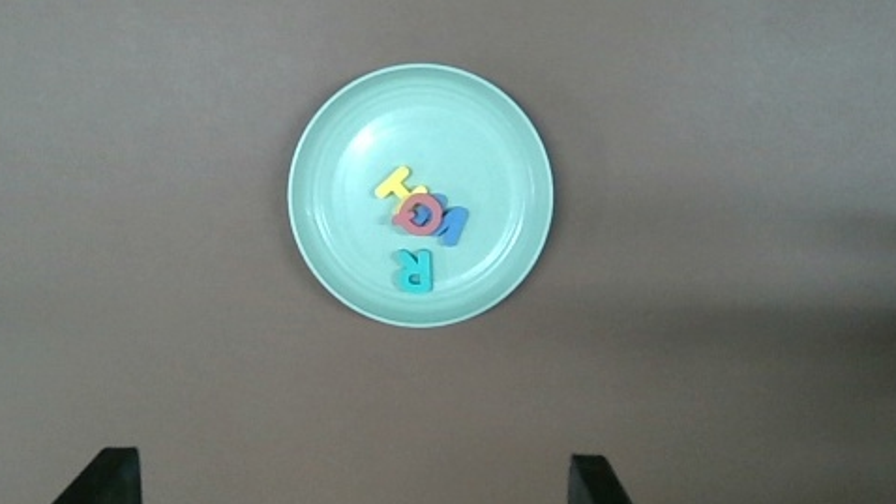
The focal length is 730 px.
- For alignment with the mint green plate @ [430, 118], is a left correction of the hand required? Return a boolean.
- false
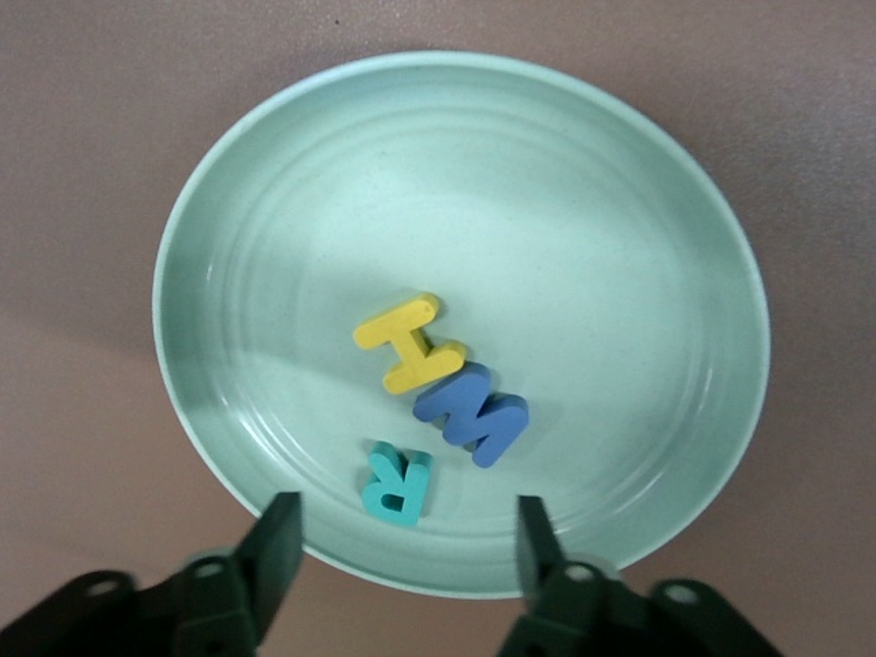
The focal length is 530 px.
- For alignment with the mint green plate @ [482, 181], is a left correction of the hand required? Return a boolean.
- false
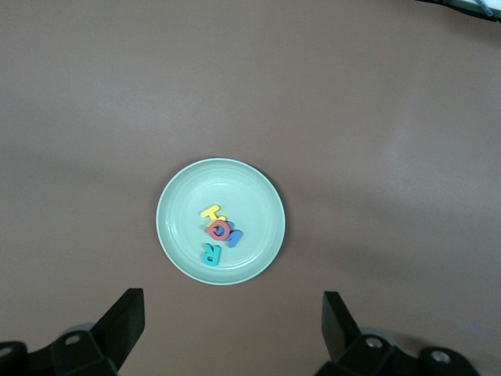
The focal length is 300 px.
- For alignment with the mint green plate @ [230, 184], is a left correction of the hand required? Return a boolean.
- true
